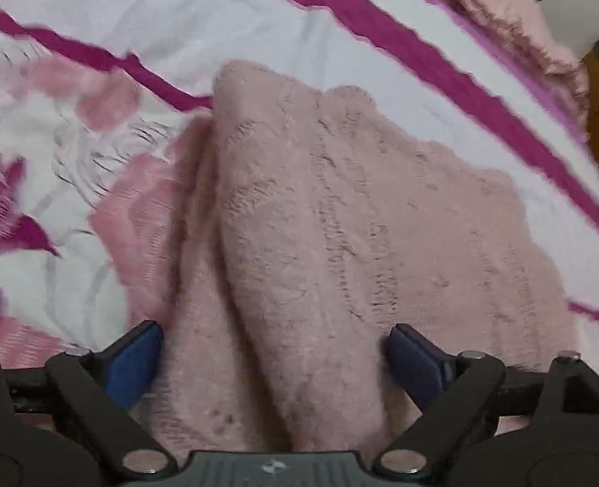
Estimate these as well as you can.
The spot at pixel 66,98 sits 167 millimetres from the camera.
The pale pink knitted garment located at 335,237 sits 154 millimetres from the camera.
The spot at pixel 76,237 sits 139 millimetres from the camera.
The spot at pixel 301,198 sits 152 millimetres from the camera.
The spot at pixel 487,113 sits 530 millimetres from the camera.
